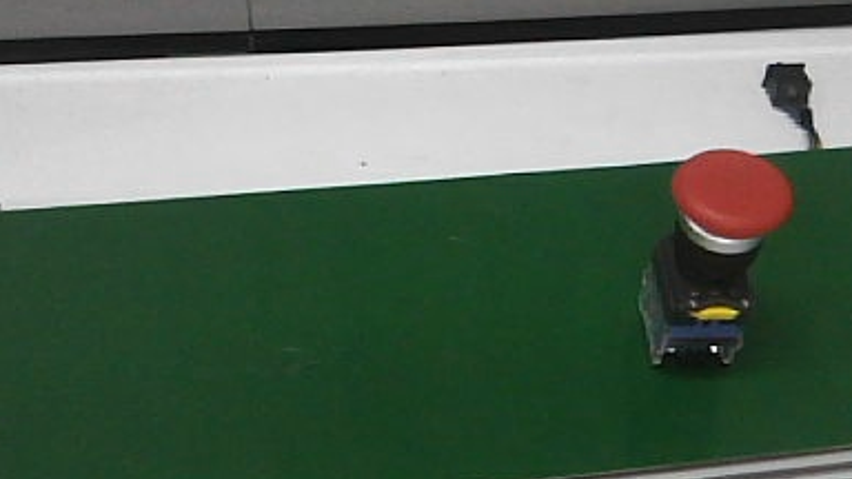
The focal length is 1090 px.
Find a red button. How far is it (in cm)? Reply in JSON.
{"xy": [733, 194], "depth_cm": 33.5}
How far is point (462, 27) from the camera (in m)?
0.611
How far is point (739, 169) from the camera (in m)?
0.341
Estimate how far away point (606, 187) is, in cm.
44.9
